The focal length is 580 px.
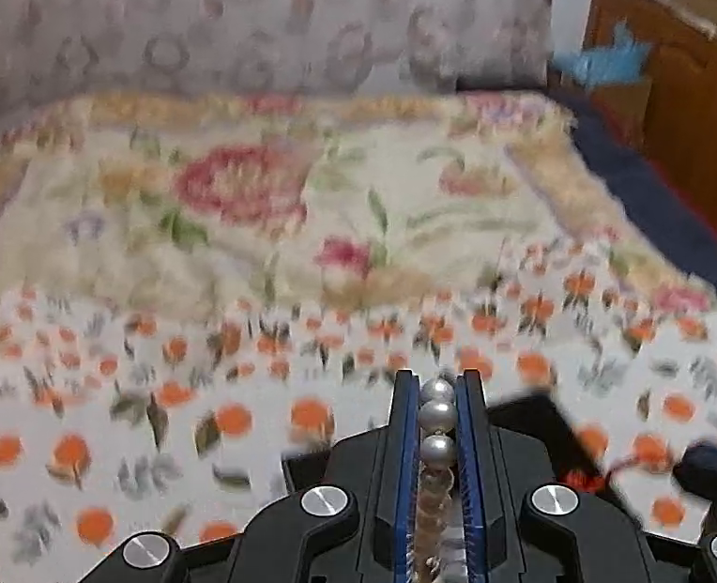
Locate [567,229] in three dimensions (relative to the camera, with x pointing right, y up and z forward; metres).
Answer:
(0.359, 0.105, 0.948)

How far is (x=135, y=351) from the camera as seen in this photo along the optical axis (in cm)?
60.7

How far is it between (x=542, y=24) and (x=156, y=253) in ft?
5.662

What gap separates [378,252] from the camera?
89.7 centimetres

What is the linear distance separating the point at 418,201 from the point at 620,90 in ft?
3.523

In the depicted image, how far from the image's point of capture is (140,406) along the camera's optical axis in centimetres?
31.5

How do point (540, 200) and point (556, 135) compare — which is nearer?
point (540, 200)

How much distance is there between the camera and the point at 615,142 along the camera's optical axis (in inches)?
47.72

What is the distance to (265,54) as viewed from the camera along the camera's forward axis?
188.5cm

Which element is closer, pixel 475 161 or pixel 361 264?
pixel 361 264

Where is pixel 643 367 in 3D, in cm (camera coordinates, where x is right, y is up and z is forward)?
(18.6, -5.3, 34.7)

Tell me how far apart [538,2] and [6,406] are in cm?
211.0

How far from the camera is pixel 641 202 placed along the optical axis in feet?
3.402

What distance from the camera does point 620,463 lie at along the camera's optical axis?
0.959ft

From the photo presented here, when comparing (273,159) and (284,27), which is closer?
(273,159)

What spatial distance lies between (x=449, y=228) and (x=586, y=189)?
0.326 m

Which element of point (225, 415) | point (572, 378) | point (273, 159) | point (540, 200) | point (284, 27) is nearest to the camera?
point (225, 415)

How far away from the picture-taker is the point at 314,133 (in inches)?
47.01

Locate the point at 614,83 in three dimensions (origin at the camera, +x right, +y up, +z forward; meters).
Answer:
(0.814, 0.669, 1.643)

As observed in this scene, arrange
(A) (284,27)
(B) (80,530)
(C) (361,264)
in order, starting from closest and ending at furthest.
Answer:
(B) (80,530)
(C) (361,264)
(A) (284,27)

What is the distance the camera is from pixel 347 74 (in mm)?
1989

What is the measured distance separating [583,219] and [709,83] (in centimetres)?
92.2

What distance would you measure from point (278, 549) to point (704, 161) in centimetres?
181.2
